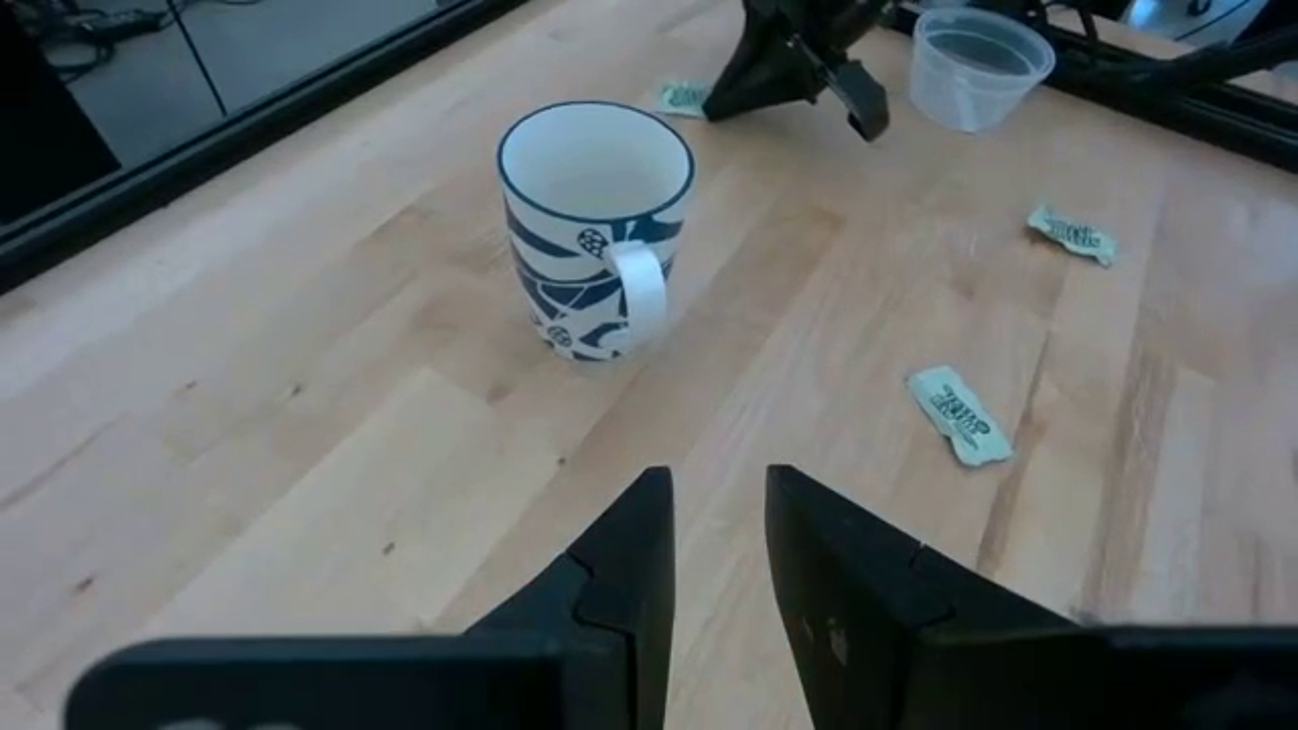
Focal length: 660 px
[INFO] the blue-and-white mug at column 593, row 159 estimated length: 4.8 in
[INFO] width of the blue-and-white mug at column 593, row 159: 3.0 in
